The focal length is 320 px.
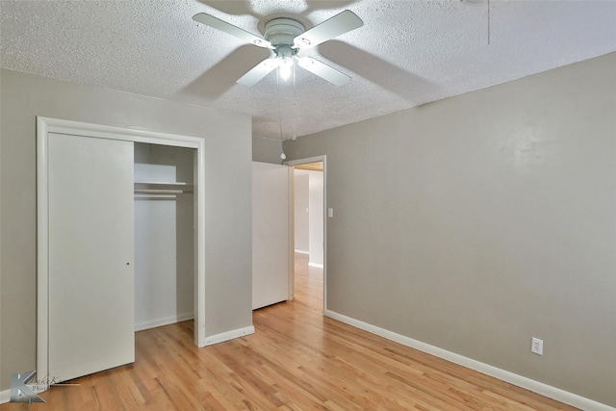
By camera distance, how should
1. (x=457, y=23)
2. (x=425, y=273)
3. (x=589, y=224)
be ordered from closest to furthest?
(x=457, y=23)
(x=589, y=224)
(x=425, y=273)

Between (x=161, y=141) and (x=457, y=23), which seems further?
(x=161, y=141)

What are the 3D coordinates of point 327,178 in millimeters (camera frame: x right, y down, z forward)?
(264, -361, 4250)

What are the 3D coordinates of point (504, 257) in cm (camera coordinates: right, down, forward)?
(166, 44, 267)

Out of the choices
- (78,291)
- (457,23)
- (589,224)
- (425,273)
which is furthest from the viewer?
(425,273)

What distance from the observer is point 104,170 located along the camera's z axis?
279 cm

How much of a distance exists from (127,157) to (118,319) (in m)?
1.47

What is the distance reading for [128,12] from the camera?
1.69 meters

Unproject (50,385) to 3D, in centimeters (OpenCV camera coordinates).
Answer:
(-206, 144, 254)

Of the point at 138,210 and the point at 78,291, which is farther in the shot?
the point at 138,210

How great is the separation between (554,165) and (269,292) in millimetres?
3632

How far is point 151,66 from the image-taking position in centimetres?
235

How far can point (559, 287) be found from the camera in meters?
2.39

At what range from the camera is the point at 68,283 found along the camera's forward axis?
2639 mm

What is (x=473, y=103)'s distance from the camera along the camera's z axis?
288 centimetres

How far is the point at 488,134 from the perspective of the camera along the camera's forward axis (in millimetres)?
2783

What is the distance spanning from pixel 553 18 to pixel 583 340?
2166 millimetres

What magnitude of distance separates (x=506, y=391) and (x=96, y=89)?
4190mm

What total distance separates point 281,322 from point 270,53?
3.09 meters

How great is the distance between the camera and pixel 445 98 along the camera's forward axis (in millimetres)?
3072

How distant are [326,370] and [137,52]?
2.89m

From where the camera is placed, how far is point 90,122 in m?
2.72
